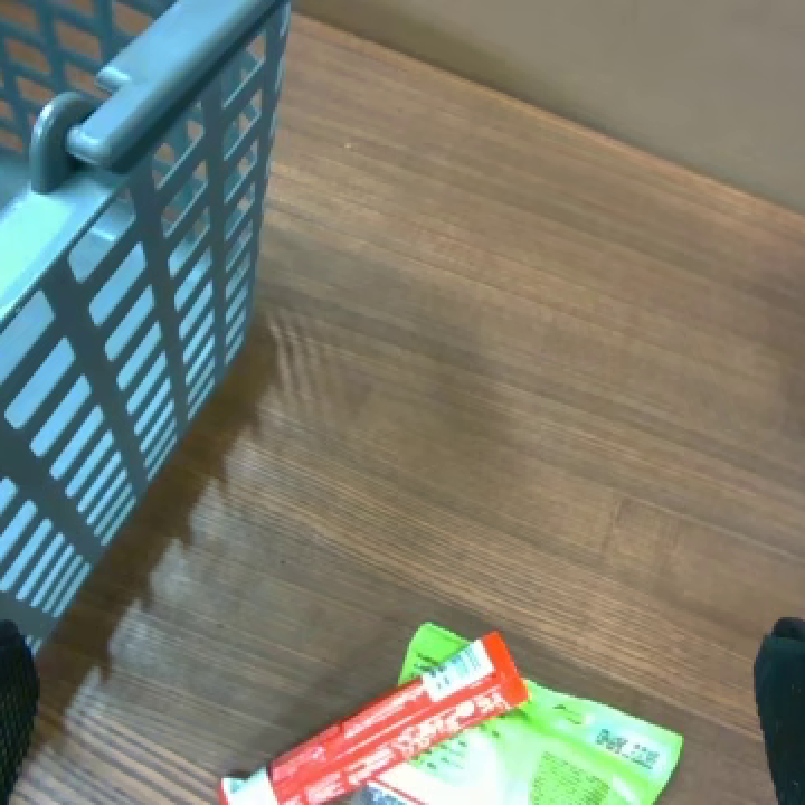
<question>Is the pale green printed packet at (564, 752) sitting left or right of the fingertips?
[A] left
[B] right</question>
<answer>B</answer>
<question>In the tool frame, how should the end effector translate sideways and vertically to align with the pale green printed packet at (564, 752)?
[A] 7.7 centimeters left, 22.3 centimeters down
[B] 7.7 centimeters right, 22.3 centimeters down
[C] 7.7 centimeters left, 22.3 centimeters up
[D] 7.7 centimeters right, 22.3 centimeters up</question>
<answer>B</answer>
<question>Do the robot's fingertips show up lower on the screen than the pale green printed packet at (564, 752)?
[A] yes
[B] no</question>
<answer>B</answer>
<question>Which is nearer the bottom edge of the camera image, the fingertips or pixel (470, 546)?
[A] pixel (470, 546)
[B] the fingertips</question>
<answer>B</answer>
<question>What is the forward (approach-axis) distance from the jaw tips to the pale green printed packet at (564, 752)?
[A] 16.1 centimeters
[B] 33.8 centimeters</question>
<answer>A</answer>
